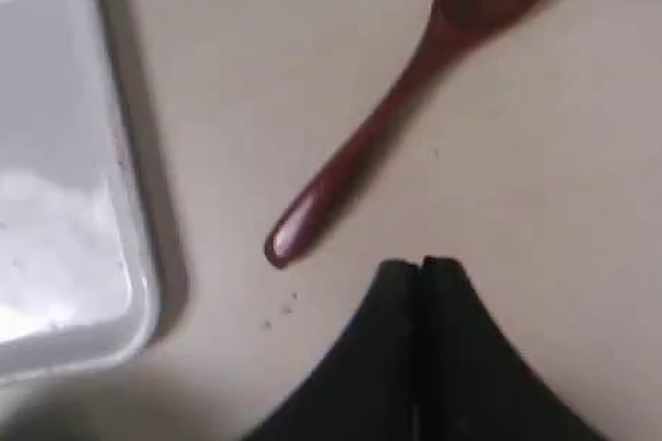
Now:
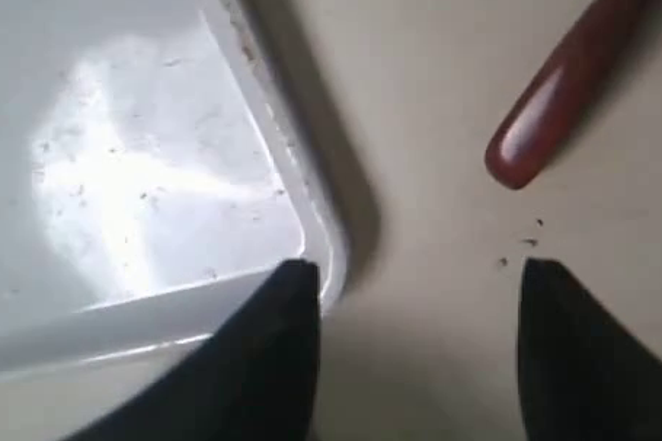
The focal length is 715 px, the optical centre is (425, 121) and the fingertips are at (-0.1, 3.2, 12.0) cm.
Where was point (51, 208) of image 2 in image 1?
out of view
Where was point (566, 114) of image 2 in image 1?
[313, 222]
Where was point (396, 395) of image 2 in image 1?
[175, 428]
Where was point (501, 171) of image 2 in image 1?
[272, 256]
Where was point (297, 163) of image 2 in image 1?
[137, 240]
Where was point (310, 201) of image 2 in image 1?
[140, 268]
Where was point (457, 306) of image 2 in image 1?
[231, 356]
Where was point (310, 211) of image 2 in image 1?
[139, 275]
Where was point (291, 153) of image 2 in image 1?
[135, 234]
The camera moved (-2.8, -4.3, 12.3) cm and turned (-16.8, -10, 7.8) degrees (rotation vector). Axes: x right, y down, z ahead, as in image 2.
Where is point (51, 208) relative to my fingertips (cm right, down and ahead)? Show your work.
Same point in image 1: out of view, so can't triangulate
Depth by eye ≈ 25.9 cm
Right of the camera ≈ -13.4 cm
Down from the camera ≈ 3.1 cm
Offset = (right, down, depth) - fingertips = (-13.4, 3.1, 25.9) - (-0.1, 3.2, 12.0) = (-13.3, -0.1, 13.9) cm
Between the fingers? no
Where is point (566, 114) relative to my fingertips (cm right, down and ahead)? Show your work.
Same point in image 1: (313, 222)
Lens distortion: small
Without the rotation = (313, 222) rotated by (16.8, 10, -7.8) degrees = (439, 17)
Shift in x = 439 - 566 = -127 px
Pixels from centre = 439 - 425 = 14 px
Depth = (focal length × move right - pixels from centre × move ahead) / shift = (715 × (-2.8) - 14 × 12.3) / (-127) = (-2002 - 172.2) / (-127) = -2174.2 / (-127) = 17.1 cm
Right of the camera = (x - centre x) × depth / focal length = (566 - 425) × 17.1 / 715 = 3.4 cm
Down from the camera = (y - centre y) × depth / focal length = (114 - 121) × 17.1 / 715 = -0.2 cm
Offset = (right, down, depth) - fingertips = (3.4, -0.2, 17.1) - (-0.1, 3.2, 12.0) = (3.5, -3.4, 5.1) cm
Between the fingers? no
